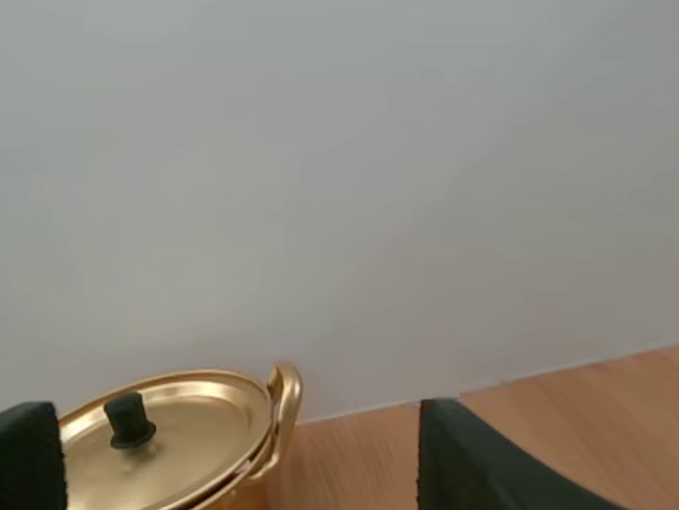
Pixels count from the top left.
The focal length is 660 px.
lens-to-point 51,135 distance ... 0.436 m.
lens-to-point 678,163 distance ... 0.476 m.
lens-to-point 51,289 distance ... 0.471 m.
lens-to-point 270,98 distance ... 0.441 m.
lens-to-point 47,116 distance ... 0.432 m.
